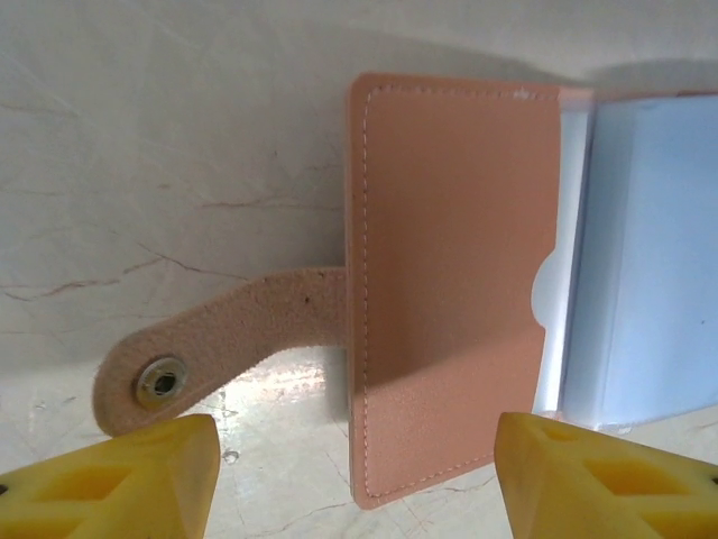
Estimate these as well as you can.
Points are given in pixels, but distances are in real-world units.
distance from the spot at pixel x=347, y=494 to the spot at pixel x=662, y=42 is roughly 161 millimeters
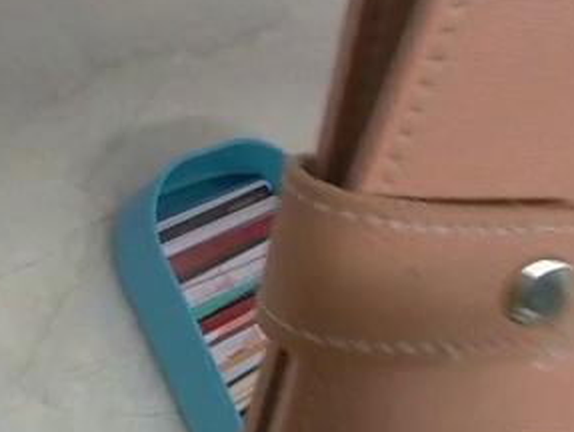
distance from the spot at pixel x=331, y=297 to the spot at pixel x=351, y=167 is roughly 17 millimeters
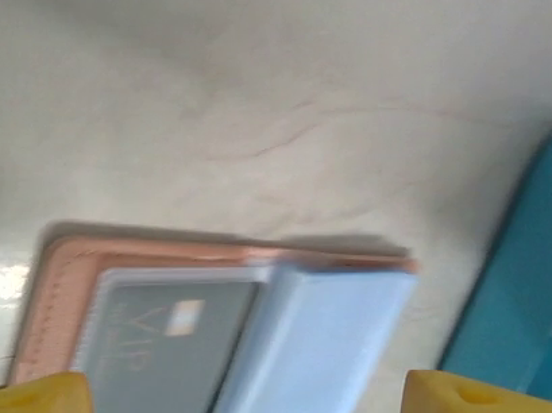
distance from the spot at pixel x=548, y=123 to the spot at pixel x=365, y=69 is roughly 153 millimeters
